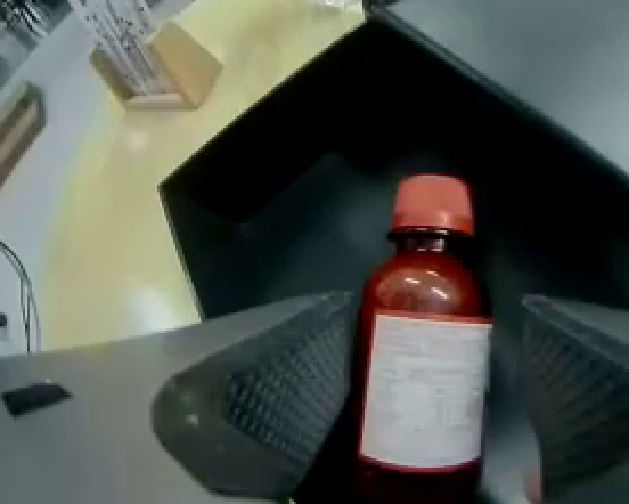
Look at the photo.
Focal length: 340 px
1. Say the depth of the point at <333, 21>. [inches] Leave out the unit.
9.1
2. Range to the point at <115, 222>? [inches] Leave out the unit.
10.4
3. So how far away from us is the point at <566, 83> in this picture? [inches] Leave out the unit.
3.1
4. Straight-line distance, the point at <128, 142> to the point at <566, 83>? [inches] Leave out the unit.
12.7
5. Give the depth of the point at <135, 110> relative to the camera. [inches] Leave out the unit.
11.8
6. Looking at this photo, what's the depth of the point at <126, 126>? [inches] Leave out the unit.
11.7
